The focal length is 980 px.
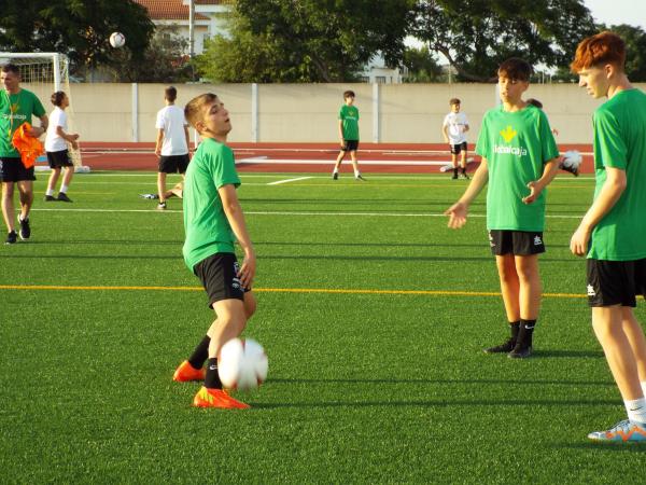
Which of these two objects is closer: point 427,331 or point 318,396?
point 318,396

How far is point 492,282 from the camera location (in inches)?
376

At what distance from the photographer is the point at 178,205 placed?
17.2m

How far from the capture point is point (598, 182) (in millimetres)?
4695

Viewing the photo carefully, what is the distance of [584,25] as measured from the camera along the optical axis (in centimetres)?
5544

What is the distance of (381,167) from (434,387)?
901 inches

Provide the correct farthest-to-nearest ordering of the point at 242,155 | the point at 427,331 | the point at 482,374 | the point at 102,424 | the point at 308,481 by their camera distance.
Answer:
the point at 242,155
the point at 427,331
the point at 482,374
the point at 102,424
the point at 308,481

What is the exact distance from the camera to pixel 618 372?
475 centimetres

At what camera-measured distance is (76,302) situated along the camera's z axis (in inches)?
339

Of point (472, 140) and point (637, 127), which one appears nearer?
point (637, 127)

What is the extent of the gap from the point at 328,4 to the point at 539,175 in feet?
158

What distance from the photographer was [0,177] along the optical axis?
39.3ft

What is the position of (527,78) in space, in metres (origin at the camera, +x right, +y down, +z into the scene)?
(1.35, -1.09, 6.51)

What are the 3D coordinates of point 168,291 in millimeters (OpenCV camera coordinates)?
(-1439, 456, 9148)

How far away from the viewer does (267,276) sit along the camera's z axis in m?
9.97

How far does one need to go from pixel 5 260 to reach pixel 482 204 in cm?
895

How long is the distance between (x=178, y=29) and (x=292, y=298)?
216 ft

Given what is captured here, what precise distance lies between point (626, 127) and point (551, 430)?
161 cm

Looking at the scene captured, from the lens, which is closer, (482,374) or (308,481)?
(308,481)

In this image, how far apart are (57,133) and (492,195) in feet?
41.1

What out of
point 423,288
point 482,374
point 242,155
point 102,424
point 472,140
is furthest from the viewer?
point 472,140

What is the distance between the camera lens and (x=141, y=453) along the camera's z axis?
4.74 meters

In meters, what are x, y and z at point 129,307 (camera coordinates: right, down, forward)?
(-1.65, 0.56, 8.38)
